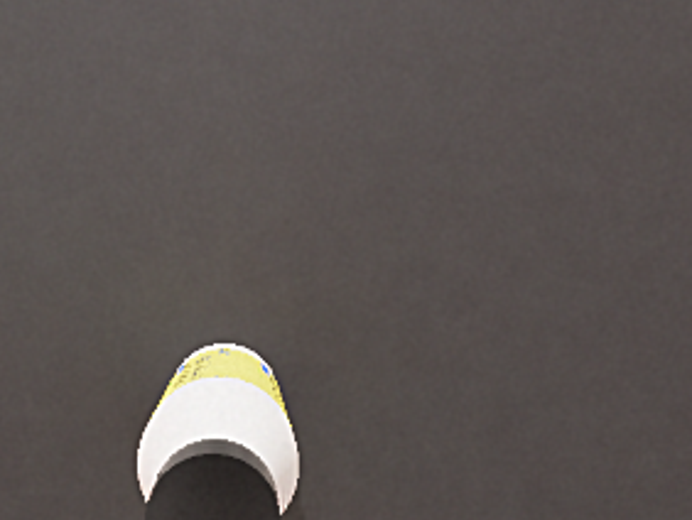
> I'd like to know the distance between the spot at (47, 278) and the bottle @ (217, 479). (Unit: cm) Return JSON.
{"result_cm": 15.9}
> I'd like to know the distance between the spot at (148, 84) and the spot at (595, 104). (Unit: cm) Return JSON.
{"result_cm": 18.1}
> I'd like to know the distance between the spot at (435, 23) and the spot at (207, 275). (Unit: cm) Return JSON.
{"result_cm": 13.8}
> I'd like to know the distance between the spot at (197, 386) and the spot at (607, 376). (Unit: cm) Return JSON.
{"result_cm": 18.7}
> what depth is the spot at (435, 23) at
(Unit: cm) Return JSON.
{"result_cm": 29.4}
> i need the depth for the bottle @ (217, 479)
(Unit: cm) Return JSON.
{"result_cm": 14.7}
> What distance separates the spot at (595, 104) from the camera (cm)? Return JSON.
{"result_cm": 30.4}
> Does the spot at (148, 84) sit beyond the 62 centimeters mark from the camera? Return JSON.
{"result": false}
